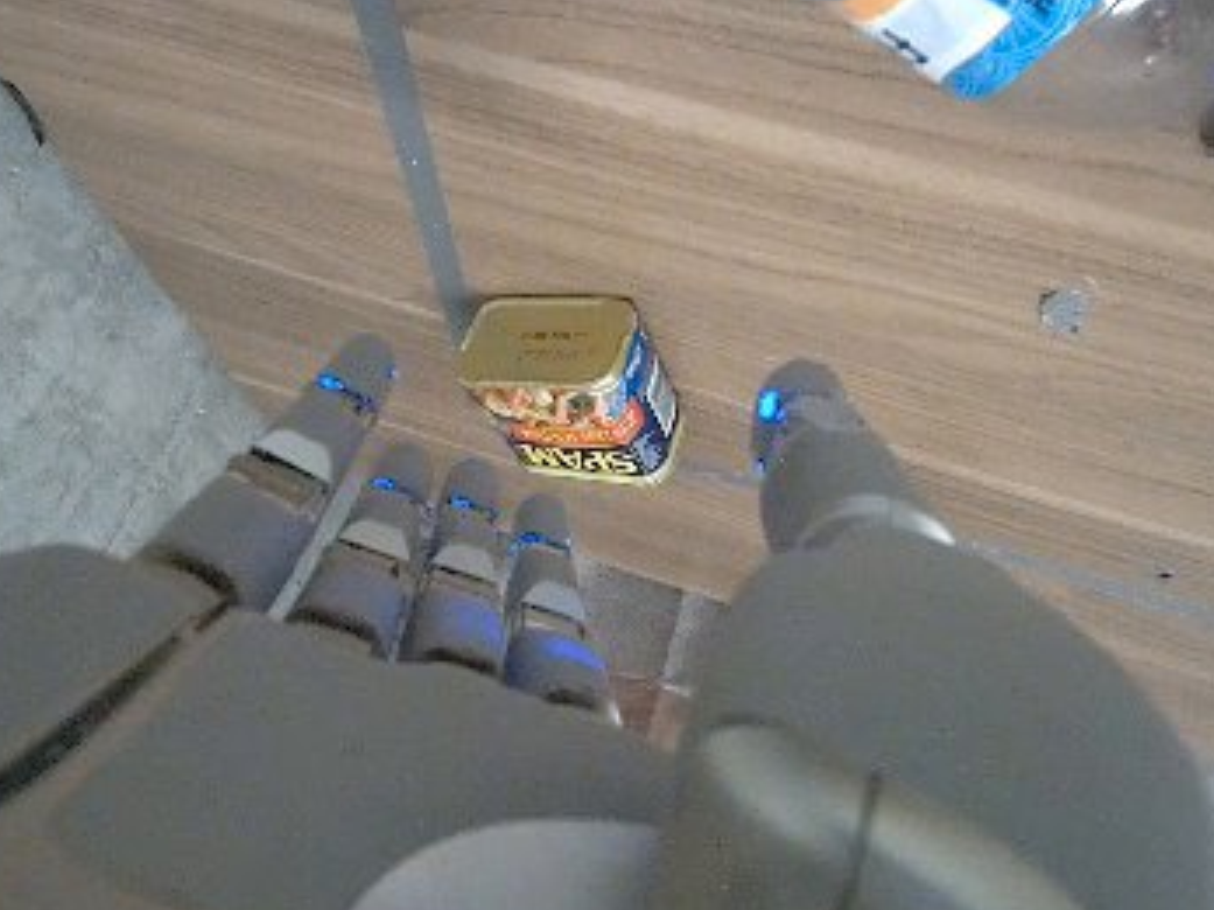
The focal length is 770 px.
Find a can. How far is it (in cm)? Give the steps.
Location: (561, 372)
Opposite edges: (467, 390), (673, 390)
Apparent size = 673 - 467 = 206 px
Actual size ≈ 10.1 cm
Distance from the camera = focal length × actual size / apparent size = 770 × 10.1 / 206 = 37.8 cm
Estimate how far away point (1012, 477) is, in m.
0.399
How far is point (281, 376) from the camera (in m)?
0.579
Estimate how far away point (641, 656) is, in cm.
70.8
